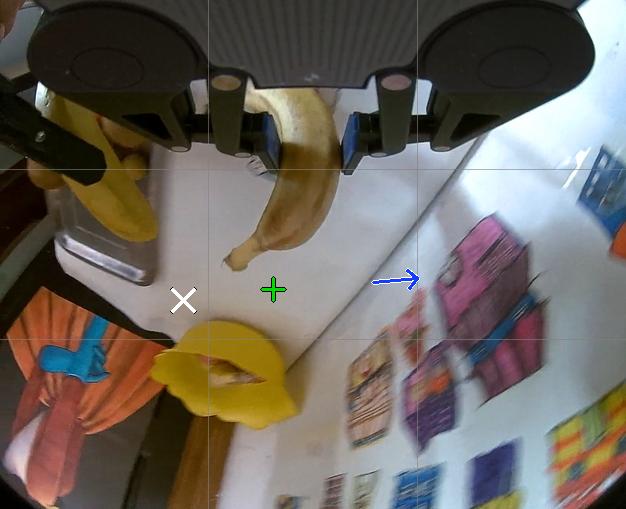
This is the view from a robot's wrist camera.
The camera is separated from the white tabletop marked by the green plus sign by 35.9 centimeters.
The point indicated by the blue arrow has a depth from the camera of 22.4 centimeters.
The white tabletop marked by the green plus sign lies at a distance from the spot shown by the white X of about 15.5 centimeters.
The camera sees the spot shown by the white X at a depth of 40.4 centimeters.
